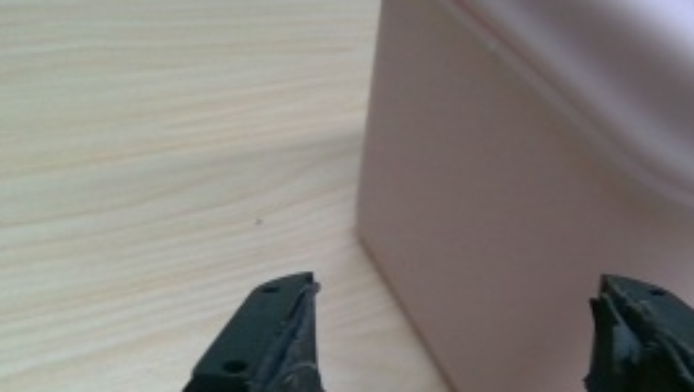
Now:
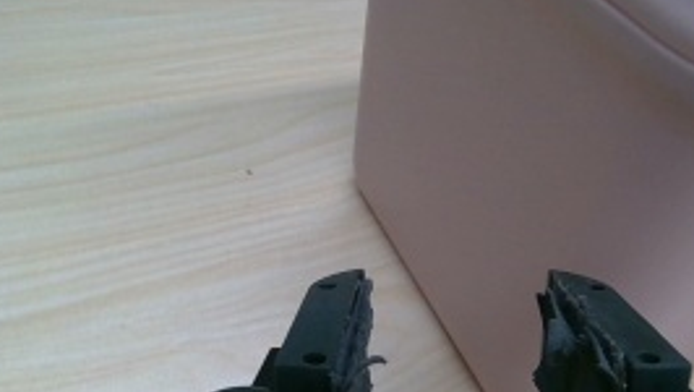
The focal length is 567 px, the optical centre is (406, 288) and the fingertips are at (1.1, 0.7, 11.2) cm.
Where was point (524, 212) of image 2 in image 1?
[515, 268]
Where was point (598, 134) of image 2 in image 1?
[580, 205]
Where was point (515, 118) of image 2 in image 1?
[507, 186]
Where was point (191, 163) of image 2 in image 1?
[205, 214]
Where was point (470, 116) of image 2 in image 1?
[467, 180]
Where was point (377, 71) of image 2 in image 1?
[379, 136]
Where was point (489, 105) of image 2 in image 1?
[483, 173]
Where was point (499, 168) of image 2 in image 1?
[493, 228]
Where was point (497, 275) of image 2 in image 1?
[490, 323]
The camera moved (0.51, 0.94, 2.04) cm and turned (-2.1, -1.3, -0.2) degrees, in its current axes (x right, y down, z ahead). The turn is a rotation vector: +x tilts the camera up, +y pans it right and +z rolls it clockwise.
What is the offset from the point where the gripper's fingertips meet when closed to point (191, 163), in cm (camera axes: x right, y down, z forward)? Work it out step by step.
In image 1: (205, 214)
Lens distortion: small
Corrected for the turn = (205, 214) rotated by (2.1, 1.3, 0.2) degrees = (219, 193)
Parallax in y = 193 - 163 = 30 px
Pixels from centre = 193 - 288 = -95 px
Depth = (focal length * move down - pixels from centre * move ahead) / parallax = (567 * 0.94 - (-95) * 2.04) / 30 = (532.98 - (-193.8)) / 30 = 726.78 / 30 = 24.2 cm
Right of the camera = (x - centre x) * depth / focal length = (191 - 406) * 24.2 / 567 = -9.2 cm
Down from the camera = (y - centre y) * depth / focal length = (163 - 288) * 24.2 / 567 = -5.3 cm
From the fingertips = (right, down, depth) - fingertips = (-9.2, -5.3, 24.2) - (1.1, 0.7, 11.2) = (-10.3, -6.0, 13.0) cm
If I closed now, would that point be between the fingertips? no
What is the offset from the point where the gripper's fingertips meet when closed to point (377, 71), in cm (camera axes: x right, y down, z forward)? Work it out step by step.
In image 1: (379, 136)
Lens distortion: small
Corrected for the turn = (379, 136) rotated by (2.1, 1.3, 0.2) degrees = (392, 114)
Parallax in y = 114 - 71 = 43 px
Pixels from centre = 114 - 288 = -174 px
Depth = (focal length * move down - pixels from centre * move ahead) / parallax = (567 * 0.94 - (-174) * 2.04) / 43 = (532.98 - (-354.96)) / 43 = 887.94 / 43 = 20.6 cm
Right of the camera = (x - centre x) * depth / focal length = (377 - 406) * 20.6 / 567 = -1.1 cm
Down from the camera = (y - centre y) * depth / focal length = (71 - 288) * 20.6 / 567 = -7.9 cm
From the fingertips = (right, down, depth) - fingertips = (-1.1, -7.9, 20.6) - (1.1, 0.7, 11.2) = (-2.2, -8.6, 9.4) cm
If I closed now, would that point be between the fingertips? no
